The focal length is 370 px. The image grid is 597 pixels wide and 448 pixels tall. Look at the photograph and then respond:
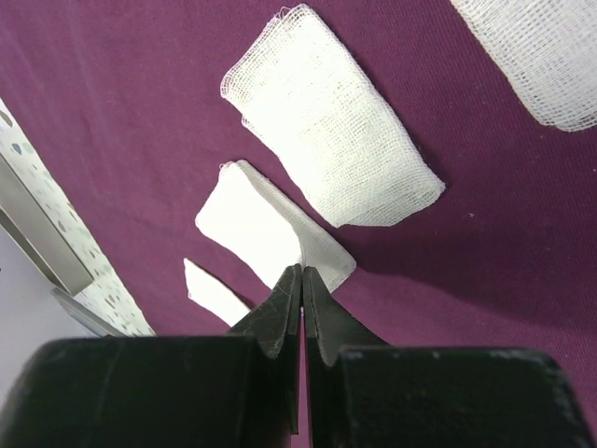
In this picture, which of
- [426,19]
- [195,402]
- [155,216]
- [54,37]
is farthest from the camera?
[155,216]

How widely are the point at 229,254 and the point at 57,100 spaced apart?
0.460ft

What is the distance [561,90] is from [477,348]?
0.235 ft

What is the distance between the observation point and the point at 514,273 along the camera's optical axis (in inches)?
4.35

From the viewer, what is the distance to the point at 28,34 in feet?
0.627

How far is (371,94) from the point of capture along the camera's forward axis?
0.332ft

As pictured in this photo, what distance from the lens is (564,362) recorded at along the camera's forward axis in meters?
0.119

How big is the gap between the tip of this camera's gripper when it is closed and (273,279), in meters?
0.024

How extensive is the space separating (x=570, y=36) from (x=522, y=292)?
0.072 meters

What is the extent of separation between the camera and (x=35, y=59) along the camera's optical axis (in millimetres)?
202

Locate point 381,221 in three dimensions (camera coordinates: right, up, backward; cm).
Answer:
(2.6, 0.3, -12.7)

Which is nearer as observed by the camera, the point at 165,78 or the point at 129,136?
the point at 165,78

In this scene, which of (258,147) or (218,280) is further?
(218,280)

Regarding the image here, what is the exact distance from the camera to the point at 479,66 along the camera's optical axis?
0.084 metres

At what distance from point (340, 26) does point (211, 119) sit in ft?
0.233

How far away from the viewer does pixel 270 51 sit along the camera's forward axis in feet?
0.369

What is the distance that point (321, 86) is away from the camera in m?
0.109

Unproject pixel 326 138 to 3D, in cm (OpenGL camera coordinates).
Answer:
(0.7, 2.9, -11.9)

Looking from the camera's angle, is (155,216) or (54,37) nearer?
(54,37)

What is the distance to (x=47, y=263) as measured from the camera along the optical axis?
42.1 centimetres

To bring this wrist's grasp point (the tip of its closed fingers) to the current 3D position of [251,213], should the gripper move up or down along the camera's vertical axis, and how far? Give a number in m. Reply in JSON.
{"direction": "up", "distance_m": 0.025}

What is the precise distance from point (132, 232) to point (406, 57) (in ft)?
0.811

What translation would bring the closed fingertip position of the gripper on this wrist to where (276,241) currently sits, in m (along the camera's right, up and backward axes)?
(-0.011, 0.013, -0.005)

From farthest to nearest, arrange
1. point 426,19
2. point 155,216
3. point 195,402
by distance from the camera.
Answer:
point 155,216, point 426,19, point 195,402

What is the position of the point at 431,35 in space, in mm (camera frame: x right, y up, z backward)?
(30, 46, -85)

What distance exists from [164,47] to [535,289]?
0.155 metres

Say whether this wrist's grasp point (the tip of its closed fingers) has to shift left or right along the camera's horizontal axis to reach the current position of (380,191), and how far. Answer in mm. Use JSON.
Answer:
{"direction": "right", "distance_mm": 25}
